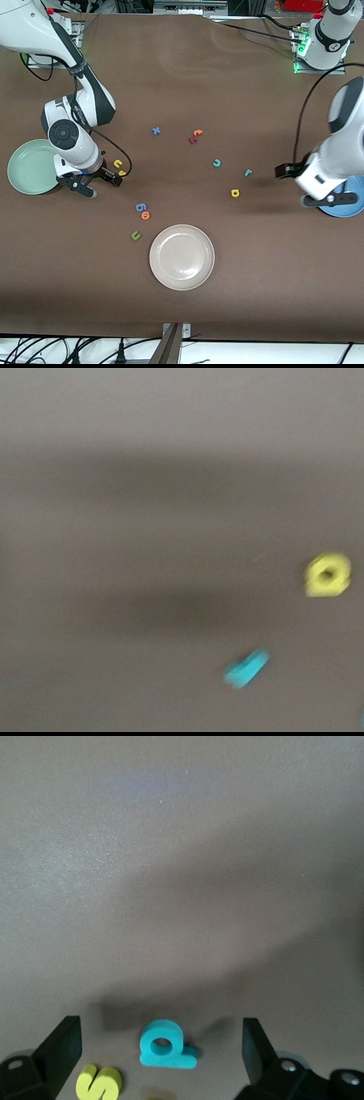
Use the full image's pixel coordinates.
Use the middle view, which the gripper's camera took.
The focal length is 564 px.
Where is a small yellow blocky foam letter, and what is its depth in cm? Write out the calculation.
Position in the image: (328, 575)
Opposite edges: (304, 575), (351, 575)
Apparent size = 351 - 304 = 47 px
Real size ≈ 3.1 cm
Depth = focal length * real size / apparent size = 564 * 3.1 / 47 = 37.2 cm
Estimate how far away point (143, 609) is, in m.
0.38
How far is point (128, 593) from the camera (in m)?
0.38
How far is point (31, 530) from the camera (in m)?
0.36
